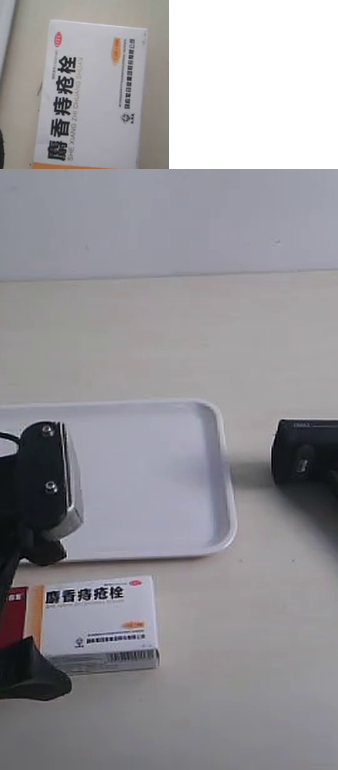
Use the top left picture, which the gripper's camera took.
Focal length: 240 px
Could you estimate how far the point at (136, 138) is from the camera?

11.7 cm

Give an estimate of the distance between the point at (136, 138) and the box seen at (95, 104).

2.6 cm

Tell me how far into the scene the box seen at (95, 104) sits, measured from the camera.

11.9 cm

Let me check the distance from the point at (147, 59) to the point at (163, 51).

1.3 cm

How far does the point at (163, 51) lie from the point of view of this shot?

16.8 cm

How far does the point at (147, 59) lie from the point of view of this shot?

16.8 cm

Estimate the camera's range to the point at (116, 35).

12.2 cm

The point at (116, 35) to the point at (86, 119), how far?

4.5 cm

